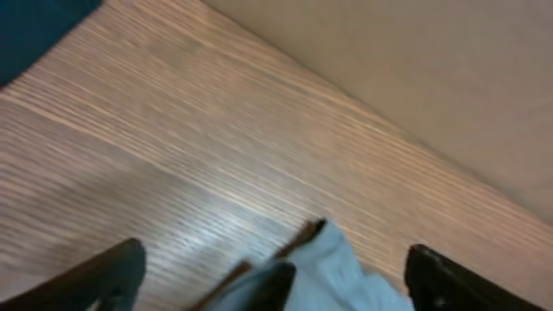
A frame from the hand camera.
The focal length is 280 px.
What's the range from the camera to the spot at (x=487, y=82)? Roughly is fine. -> 0.24 metres
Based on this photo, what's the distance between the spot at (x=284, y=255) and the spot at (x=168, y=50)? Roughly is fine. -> 0.20 metres
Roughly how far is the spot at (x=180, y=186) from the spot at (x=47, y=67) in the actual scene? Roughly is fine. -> 0.13 metres
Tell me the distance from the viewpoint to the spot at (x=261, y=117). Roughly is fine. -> 0.26 metres
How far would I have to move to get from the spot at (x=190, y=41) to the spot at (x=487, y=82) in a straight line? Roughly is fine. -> 0.27 metres
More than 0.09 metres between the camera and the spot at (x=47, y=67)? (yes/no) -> yes
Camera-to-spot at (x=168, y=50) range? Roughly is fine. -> 0.24 metres
